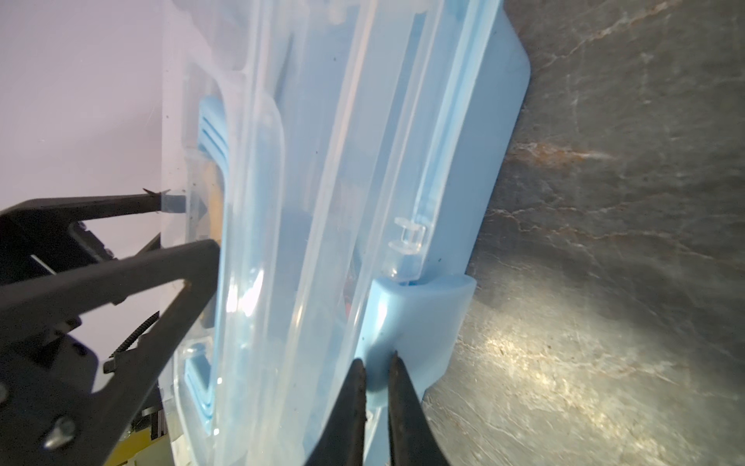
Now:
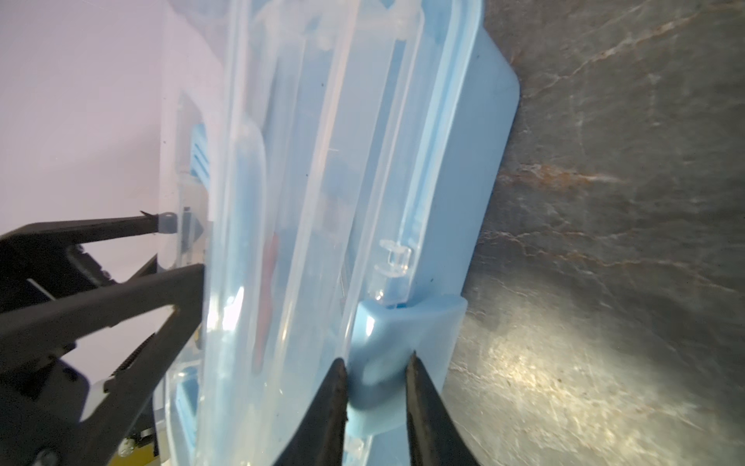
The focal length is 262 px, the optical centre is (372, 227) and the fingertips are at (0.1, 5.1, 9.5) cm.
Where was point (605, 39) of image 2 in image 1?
[602, 18]
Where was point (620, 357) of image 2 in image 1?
[606, 322]
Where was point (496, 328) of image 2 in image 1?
[491, 301]
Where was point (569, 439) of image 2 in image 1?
[556, 399]
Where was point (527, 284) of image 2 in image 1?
[521, 259]
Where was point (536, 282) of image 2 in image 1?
[530, 256]
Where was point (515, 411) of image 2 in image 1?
[507, 377]
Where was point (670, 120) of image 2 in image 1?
[660, 98]
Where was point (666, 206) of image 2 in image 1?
[653, 180]
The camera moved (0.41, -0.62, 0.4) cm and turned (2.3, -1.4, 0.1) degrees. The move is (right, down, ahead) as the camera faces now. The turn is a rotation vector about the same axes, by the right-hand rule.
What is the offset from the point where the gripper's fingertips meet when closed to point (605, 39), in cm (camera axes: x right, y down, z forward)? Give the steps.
In image 1: (602, 18)
Lens distortion: small
Without the rotation = (602, 18) rotated by (-2.3, 1.4, -0.1) degrees = (606, 30)
Shift in y = 30 - 39 = -9 px, too small to triangulate
Depth ≈ 10.9 cm
Right of the camera ≈ 9.7 cm
Down from the camera ≈ -7.4 cm
From the fingertips = (right, down, depth) - fingertips = (9.7, -7.4, 10.9) - (0.1, 5.1, 9.5) = (9.6, -12.5, 1.4) cm
Would the fingertips close on that exact spot? no
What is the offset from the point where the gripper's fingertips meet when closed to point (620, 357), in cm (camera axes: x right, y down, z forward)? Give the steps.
In image 1: (606, 322)
Lens distortion: small
Without the rotation = (606, 322) rotated by (-2.3, 1.4, -0.1) degrees = (622, 336)
Shift in y = 336 - 357 = -21 px
Pixels from centre = 336 - 227 = 109 px
Depth = (focal length · move down - pixels from centre · move ahead) / shift = (262 · (-0.62) - 109 · 0.4) / (-21) = (-162.44 - 43.6) / (-21) = -206.04 / (-21) = 9.8 cm
Right of the camera ≈ 9.3 cm
Down from the camera ≈ 4.6 cm
From the fingertips = (right, down, depth) - fingertips = (9.3, 4.6, 9.8) - (0.1, 5.1, 9.5) = (9.2, -0.5, 0.3) cm
Would the fingertips close on that exact spot? no
